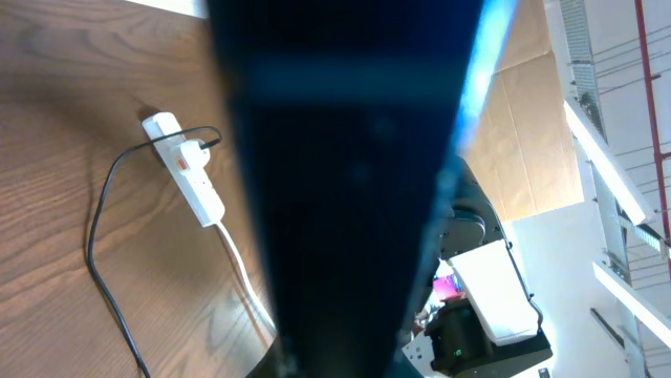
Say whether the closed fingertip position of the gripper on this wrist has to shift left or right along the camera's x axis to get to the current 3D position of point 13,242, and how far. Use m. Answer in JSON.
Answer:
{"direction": "left", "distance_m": 0.312}

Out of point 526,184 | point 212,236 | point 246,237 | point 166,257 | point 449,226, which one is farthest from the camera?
point 526,184

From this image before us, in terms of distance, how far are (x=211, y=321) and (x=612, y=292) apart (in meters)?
4.377

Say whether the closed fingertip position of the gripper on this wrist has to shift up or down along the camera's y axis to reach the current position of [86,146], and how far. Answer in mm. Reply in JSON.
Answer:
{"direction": "up", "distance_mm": 89}

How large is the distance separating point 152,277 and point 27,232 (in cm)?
15.8

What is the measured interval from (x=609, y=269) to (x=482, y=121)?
382.8cm

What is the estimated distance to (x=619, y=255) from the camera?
11.234 feet

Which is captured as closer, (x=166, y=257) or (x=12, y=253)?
(x=12, y=253)

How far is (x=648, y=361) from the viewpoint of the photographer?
3.577 m

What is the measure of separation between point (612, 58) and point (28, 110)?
11.683 ft

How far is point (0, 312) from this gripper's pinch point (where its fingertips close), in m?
0.369

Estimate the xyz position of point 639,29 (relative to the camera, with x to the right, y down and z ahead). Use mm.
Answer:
(2162, -1148, 2429)

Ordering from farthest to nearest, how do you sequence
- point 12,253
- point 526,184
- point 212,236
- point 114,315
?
point 526,184 > point 212,236 > point 114,315 > point 12,253

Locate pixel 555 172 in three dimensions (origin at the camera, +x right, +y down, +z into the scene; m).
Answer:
(0.564, -0.044, 0.880)

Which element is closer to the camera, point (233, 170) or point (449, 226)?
point (449, 226)

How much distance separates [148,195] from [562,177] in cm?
94.6

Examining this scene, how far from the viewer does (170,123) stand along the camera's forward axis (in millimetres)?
564

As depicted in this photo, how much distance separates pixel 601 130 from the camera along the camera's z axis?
10.053 ft

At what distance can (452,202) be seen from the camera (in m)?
0.273

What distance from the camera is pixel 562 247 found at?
362.9 centimetres

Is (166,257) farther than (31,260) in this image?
Yes

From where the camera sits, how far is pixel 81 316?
0.359 metres

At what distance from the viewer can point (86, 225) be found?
398mm

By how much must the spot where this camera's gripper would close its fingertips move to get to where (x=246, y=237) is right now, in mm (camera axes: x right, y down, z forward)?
(-195, 69, 635)

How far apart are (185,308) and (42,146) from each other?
0.909 feet

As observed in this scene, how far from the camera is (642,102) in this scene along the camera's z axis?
2.647m

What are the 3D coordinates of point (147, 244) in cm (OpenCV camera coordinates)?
(-26.8, 7.6, 47.4)
